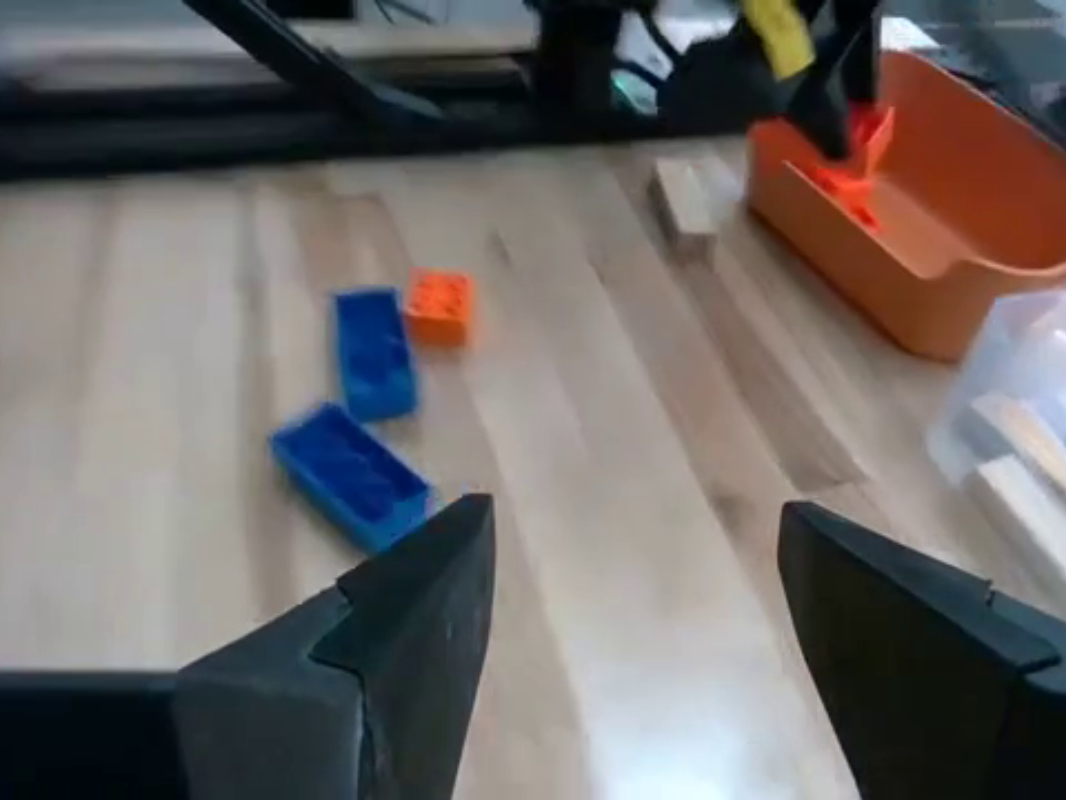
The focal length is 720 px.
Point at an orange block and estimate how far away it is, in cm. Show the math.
Pixel: (443, 290)
Opposite edges: (438, 272), (438, 345)
Span in the image = 345 - 272 = 73 px
Real span ≈ 3.8 cm
Distance = focal length · real span / span in the image = 720 · 3.8 / 73 = 37.5 cm
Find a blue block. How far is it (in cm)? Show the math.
Pixel: (354, 478)
Opposite edges: (318, 507), (379, 445)
Span in the image = √((379 - 318)² + (507 - 445)²) = 87 px
Real span ≈ 3.4 cm
Distance = focal length · real span / span in the image = 720 · 3.4 / 87 = 28.1 cm
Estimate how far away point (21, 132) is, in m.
0.402
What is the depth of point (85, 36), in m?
0.484
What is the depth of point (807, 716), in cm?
27.5
